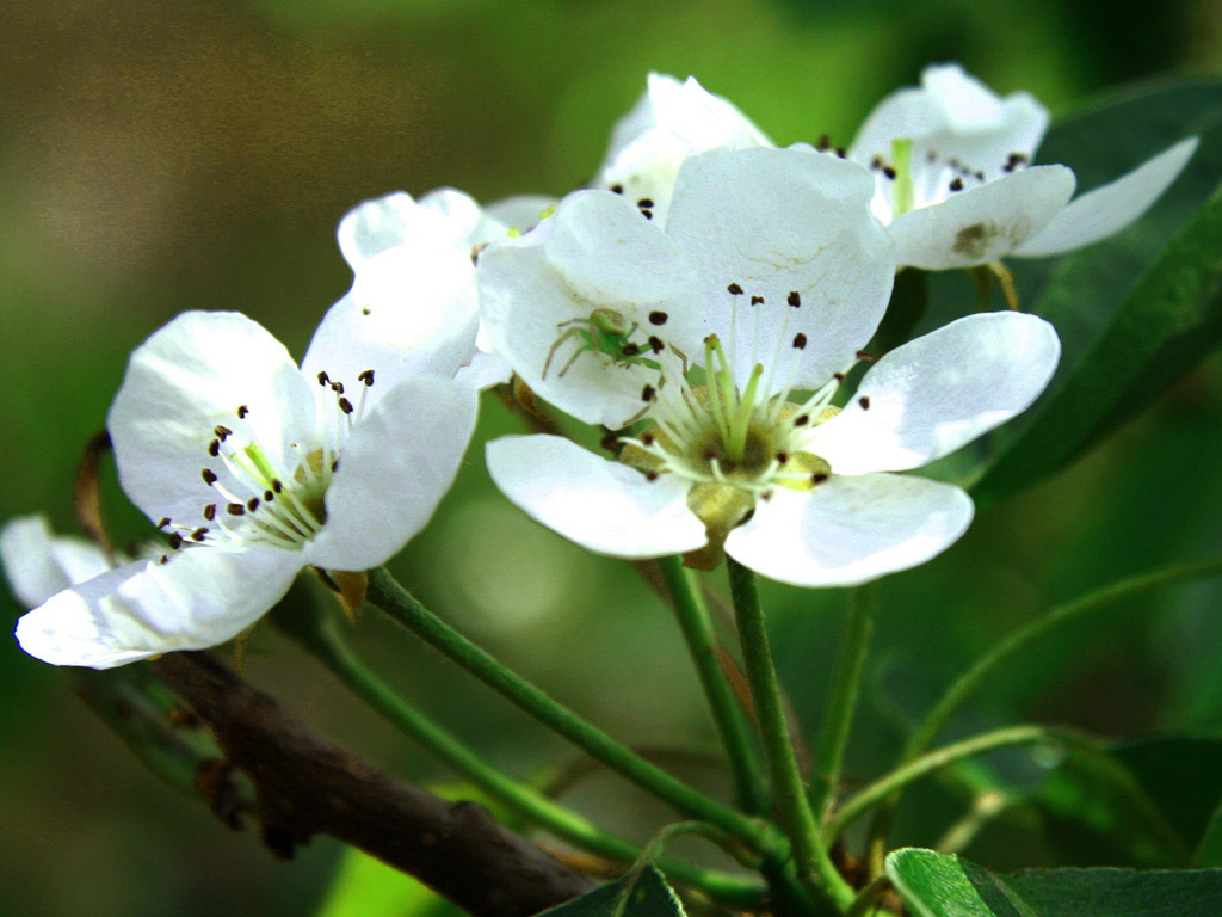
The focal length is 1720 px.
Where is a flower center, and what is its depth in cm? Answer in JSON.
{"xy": [729, 441], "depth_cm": 10.6}
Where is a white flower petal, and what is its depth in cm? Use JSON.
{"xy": [159, 607], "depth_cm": 9.1}
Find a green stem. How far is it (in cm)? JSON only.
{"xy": [559, 714], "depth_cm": 9.6}
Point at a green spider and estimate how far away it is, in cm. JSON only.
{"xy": [604, 340], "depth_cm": 10.1}
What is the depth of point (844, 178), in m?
0.099
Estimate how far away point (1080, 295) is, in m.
0.133
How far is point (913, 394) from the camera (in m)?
0.101
